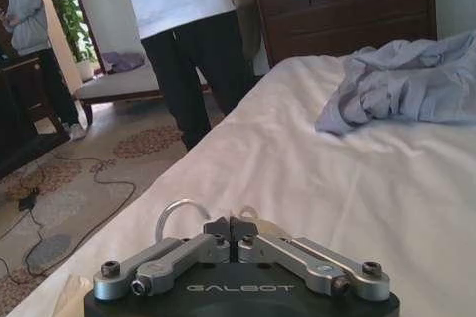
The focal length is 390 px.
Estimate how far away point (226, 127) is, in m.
1.041
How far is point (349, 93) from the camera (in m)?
0.865
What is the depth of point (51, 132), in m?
3.688
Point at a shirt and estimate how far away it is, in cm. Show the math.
Location: (29, 39)
Endpoints: (9, 16), (44, 10)
Span in the image = sqrt((44 - 9)^2 + (16 - 10)^2) = 36 px
True span: about 29.0 cm
Depth = focal length * true span / span in the image = 390 * 29.0 / 36 = 314.2 cm
